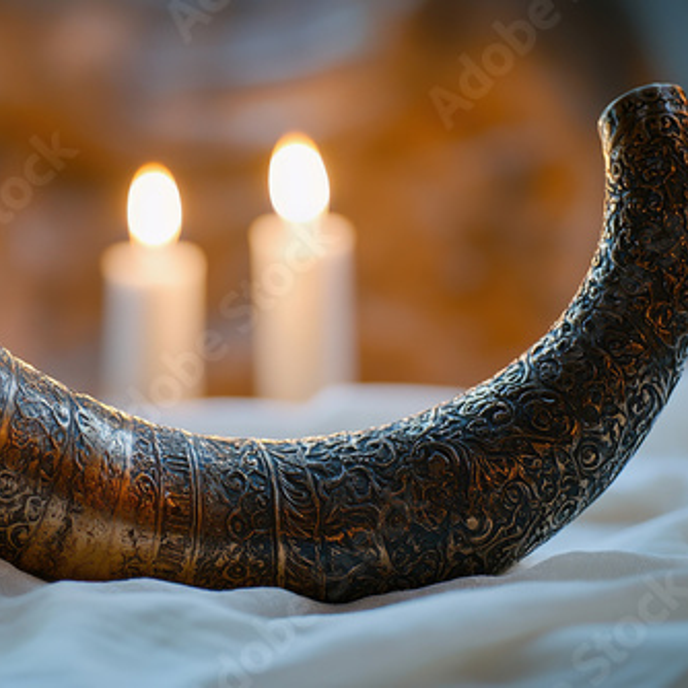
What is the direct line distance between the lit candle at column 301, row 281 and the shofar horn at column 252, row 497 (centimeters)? 25.2 centimeters
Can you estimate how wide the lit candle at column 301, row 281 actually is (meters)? 0.046 meters
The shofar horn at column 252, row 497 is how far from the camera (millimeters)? 509 millimeters
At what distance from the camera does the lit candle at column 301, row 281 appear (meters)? 0.748 meters
